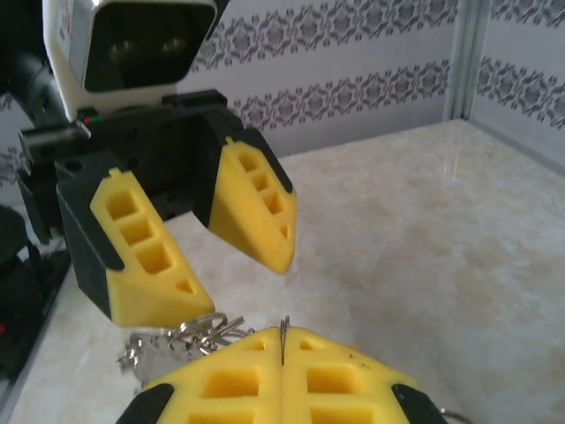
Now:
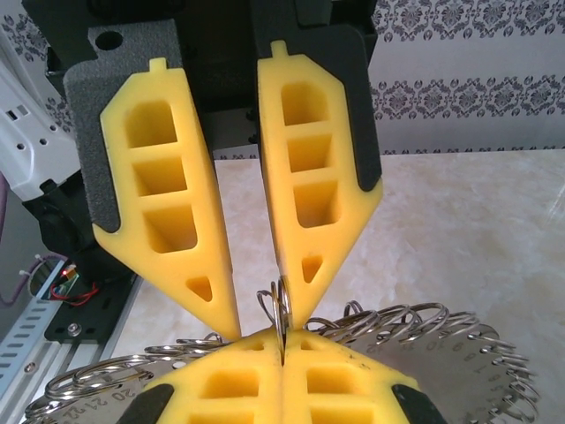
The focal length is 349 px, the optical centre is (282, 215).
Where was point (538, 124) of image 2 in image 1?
[409, 109]
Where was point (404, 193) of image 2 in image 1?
[302, 183]
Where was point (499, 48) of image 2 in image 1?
[355, 51]
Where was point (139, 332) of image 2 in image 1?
[52, 358]
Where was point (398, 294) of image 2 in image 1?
[300, 265]
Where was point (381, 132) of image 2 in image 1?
[279, 140]
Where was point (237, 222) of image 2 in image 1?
hidden
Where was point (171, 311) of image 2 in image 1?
[86, 329]
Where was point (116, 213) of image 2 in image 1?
moved
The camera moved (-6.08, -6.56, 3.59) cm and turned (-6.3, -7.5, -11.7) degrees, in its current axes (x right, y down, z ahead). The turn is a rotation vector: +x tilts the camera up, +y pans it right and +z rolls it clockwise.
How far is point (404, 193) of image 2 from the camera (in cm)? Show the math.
In image 1: (302, 183)
Lens distortion: small
With the camera's turn undone = (302, 183) rotated by (6.3, 7.5, 11.7) degrees = (359, 153)
Shift in x = 359 - 404 = -45 px
Pixels from centre = 359 - 282 = 77 px
Depth = (focal length * move right - pixels from centre * move ahead) / shift = (349 * (-6.08) - 77 * 3.59) / (-45) = (-2121.92 - 276.43) / (-45) = -2398.35 / (-45) = 53.3 cm
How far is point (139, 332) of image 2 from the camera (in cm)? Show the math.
In image 1: (52, 358)
Lens distortion: small
With the camera's turn undone = (52, 358) rotated by (6.3, 7.5, 11.7) degrees = (101, 267)
Shift in y = 267 - 332 = -65 px
Pixels from centre = 267 - 215 = 52 px
Depth = (focal length * move down - pixels from centre * move ahead) / shift = (349 * (-6.56) - 52 * 3.59) / (-65) = (-2289.44 - 186.68) / (-65) = -2476.12 / (-65) = 38.1 cm
